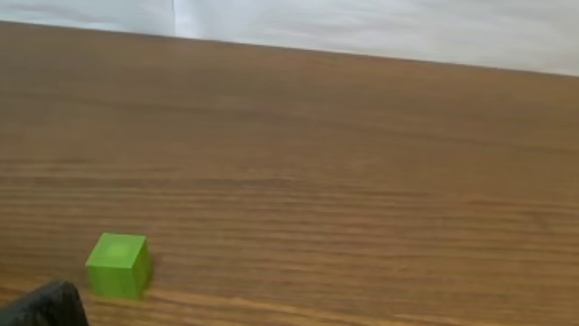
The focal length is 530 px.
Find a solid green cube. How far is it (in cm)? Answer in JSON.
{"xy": [119, 264], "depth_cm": 29.6}
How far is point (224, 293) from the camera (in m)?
0.315
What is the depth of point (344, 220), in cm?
38.0
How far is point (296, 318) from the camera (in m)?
0.303
